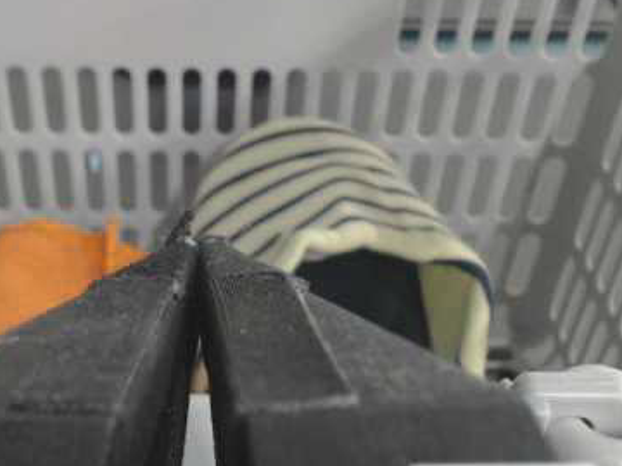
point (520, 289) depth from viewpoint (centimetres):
55.3
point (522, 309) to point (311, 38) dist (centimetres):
19.5
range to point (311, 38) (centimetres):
43.3
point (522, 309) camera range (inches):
21.7
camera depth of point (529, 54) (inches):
18.2
